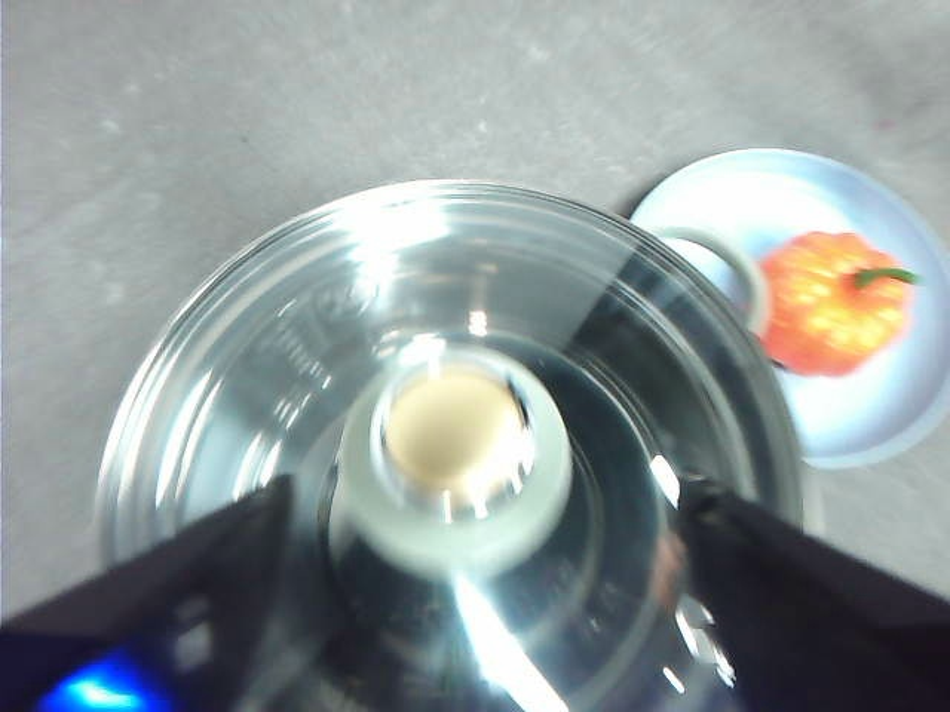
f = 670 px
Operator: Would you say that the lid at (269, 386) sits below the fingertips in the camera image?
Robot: no
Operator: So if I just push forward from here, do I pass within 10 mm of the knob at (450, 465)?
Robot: no
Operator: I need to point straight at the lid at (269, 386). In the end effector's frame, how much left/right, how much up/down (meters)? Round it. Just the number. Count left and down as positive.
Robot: 0.09, 0.04
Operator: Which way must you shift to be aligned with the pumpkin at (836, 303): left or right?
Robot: right
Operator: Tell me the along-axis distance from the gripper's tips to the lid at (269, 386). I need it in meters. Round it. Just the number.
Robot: 0.15
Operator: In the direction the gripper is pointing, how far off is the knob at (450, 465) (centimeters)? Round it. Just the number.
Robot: 4
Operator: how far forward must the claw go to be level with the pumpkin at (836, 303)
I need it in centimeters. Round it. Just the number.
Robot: 22
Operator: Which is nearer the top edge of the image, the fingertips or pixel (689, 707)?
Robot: the fingertips
